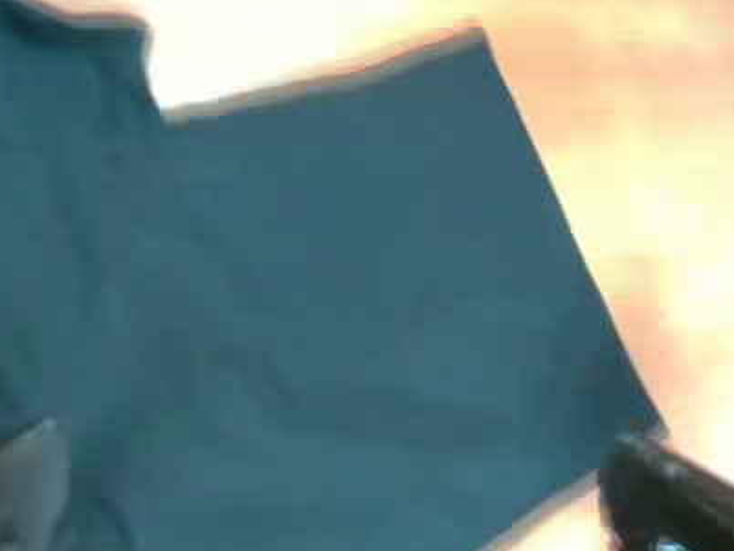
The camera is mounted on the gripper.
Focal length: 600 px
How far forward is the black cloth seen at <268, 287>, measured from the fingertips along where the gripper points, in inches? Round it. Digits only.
14
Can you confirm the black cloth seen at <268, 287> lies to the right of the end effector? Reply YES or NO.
NO
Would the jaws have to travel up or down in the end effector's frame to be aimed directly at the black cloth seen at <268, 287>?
down
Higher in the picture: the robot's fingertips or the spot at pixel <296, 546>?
the robot's fingertips
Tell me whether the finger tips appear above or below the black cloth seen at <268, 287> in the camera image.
below
